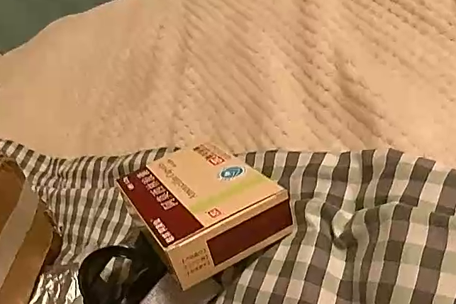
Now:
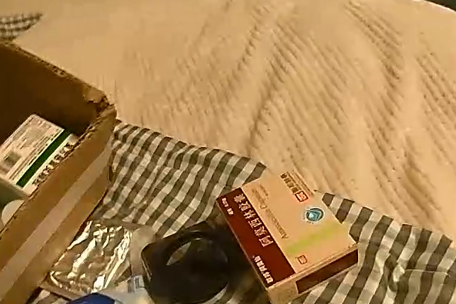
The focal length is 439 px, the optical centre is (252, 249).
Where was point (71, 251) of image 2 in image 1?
out of view
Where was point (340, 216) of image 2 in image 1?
[265, 172]
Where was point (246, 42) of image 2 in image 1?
[158, 27]
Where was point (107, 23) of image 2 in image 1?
[46, 68]
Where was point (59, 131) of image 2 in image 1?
out of view
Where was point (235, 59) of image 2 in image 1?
[150, 49]
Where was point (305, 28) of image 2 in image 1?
out of view
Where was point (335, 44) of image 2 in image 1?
out of view
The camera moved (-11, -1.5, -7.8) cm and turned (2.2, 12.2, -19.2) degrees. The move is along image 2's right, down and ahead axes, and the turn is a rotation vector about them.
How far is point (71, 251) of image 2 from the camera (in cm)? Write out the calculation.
In image 1: out of view, so can't triangulate
Depth ≈ 37.8 cm
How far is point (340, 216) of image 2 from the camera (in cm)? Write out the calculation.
In image 1: (265, 172)
Lens distortion: small
With the camera's turn undone = (265, 172) rotated by (-2.2, -12.2, 19.2) degrees = (195, 181)
Shift in x = 195 - 340 = -145 px
Pixels from centre = 195 - 252 = -57 px
Depth = (focal length * move right - pixels from centre * move ahead) / shift = (439 * (-11) - (-57) * (-7.8)) / (-145) = (-4829 - 444.6) / (-145) = -5273.6 / (-145) = 36.4 cm
